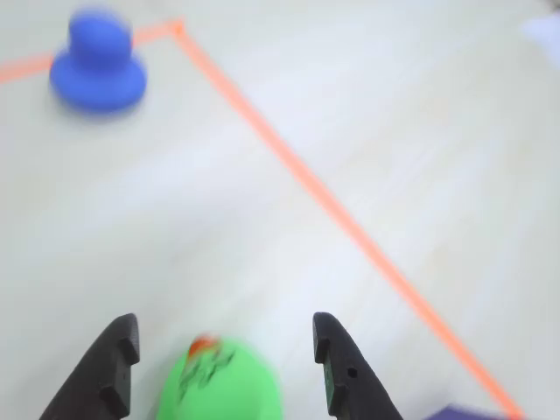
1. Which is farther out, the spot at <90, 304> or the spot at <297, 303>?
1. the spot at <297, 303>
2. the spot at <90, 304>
1
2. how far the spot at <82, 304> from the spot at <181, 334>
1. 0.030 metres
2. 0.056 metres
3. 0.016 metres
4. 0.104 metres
2
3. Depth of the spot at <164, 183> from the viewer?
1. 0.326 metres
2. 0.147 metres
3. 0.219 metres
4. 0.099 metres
3
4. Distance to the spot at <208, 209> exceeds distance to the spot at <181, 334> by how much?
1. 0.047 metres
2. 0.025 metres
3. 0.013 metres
1
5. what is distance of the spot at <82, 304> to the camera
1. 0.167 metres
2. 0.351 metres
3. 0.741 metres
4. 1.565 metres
1
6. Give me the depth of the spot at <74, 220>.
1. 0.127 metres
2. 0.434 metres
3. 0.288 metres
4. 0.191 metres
4
